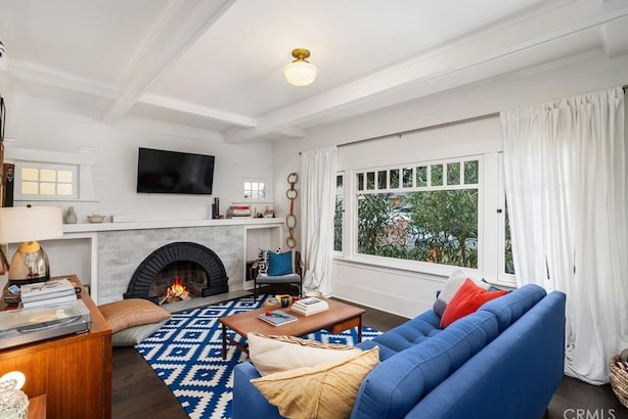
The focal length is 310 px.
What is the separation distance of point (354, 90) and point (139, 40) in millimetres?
1973

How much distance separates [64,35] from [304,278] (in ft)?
13.2

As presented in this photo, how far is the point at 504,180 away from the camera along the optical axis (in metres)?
3.10

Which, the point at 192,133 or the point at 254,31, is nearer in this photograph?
the point at 254,31

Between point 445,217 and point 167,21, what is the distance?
130 inches

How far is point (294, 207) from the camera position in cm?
549

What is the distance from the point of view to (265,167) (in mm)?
5704

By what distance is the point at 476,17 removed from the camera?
2225 mm

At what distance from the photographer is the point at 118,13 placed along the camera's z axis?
6.91 feet

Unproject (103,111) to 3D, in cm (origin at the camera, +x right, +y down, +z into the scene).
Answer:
(-260, -121, 383)

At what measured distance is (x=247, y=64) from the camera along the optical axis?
2.85 metres

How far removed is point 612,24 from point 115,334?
15.0 ft

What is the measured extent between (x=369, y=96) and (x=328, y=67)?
0.51m

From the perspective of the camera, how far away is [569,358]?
2648 mm

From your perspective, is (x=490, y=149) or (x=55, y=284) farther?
(x=490, y=149)

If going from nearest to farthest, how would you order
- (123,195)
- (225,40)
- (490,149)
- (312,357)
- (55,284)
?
1. (312,357)
2. (55,284)
3. (225,40)
4. (490,149)
5. (123,195)

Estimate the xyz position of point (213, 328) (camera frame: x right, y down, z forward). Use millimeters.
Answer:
(-1109, 1307, 3453)

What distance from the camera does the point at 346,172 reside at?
463 cm

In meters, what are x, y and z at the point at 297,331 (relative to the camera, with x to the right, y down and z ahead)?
(-0.13, 0.94, 2.42)

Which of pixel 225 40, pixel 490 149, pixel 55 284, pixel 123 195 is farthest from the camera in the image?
pixel 123 195

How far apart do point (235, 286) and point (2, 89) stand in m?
3.61

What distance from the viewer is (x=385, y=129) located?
4.07 m
